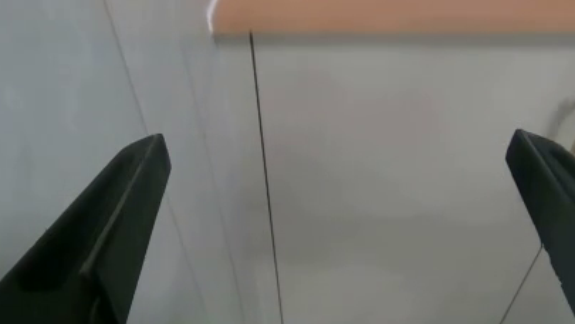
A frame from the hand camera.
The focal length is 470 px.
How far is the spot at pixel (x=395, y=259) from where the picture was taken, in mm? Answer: 691
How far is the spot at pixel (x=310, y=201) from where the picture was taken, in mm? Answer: 593
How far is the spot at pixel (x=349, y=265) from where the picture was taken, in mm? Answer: 703
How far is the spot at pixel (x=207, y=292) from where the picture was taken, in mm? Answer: 463
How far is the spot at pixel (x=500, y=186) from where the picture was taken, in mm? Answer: 567
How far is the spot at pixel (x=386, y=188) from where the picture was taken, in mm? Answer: 575
